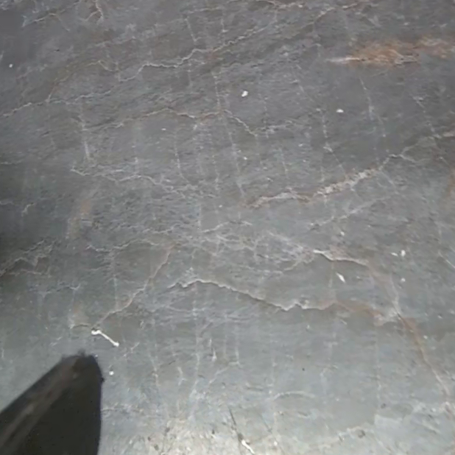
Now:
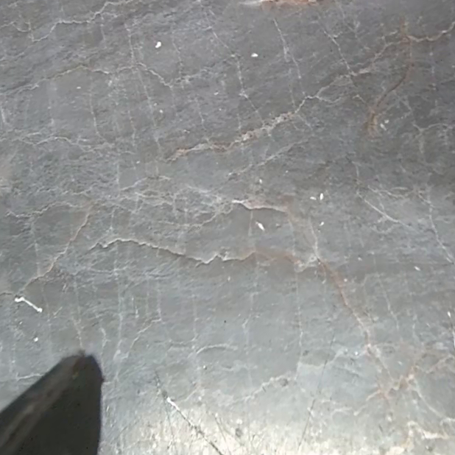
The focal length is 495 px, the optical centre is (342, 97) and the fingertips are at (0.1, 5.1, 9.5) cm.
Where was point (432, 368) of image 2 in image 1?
out of view
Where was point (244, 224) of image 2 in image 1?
[325, 275]
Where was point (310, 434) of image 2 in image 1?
out of view
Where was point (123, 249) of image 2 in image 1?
[203, 290]
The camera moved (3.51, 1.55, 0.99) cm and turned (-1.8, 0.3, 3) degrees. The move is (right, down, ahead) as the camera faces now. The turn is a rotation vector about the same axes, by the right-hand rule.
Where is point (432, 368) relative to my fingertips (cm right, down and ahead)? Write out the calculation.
In image 1: out of view, so can't triangulate
Depth ≈ 17.9 cm
Right of the camera ≈ 3.3 cm
Down from the camera ≈ 9.1 cm
Offset = (right, down, depth) - fingertips = (3.3, 9.1, 17.9) - (0.1, 5.1, 9.5) = (3.2, 4.0, 8.4) cm
Between the fingers? no
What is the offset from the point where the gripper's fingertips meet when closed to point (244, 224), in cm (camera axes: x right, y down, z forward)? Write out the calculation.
In image 1: (325, 275)
Lens distortion: small
Corrected for the turn = (325, 275) rotated by (1.8, -0.3, -3) degrees = (331, 258)
Parallax in x = 331 - 244 = 87 px
Pixels from centre = 331 - 342 = -11 px
Depth = (focal length · move right - pixels from centre · move ahead) / parallax = (495 · 3.51 - (-11) · 0.99) / 87 = (1737.45 - (-10.89)) / 87 = 1748.34 / 87 = 20.1 cm
Right of the camera ≈ -4.0 cm
Down from the camera ≈ 4.8 cm
Offset = (right, down, depth) - fingertips = (-4.0, 4.8, 20.1) - (0.1, 5.1, 9.5) = (-4.1, -0.3, 10.6) cm
Between the fingers? no
